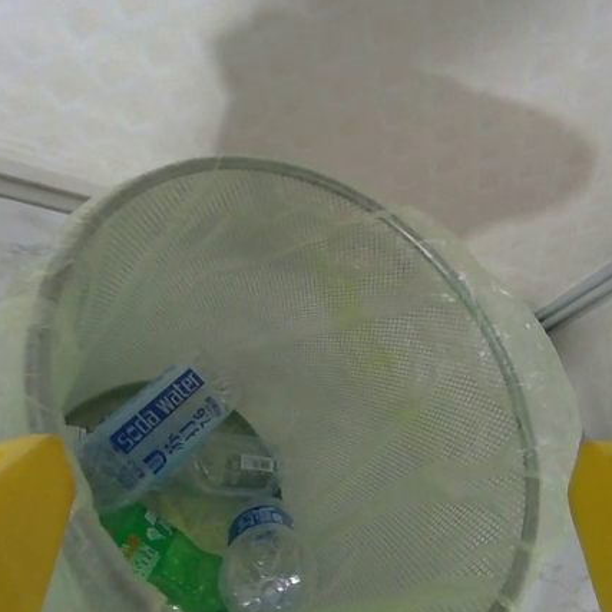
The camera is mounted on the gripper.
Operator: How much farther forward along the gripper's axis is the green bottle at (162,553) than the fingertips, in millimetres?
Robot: 182 mm from the fingertips.
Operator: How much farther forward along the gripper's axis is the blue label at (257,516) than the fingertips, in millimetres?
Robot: 208 mm from the fingertips.
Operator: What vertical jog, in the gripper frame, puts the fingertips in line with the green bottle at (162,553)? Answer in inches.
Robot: You'd move 11.1 in down.
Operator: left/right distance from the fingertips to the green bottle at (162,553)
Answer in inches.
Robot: Roughly 4.4 in left.
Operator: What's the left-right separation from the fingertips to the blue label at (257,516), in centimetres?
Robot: Approximately 4.7 cm left.
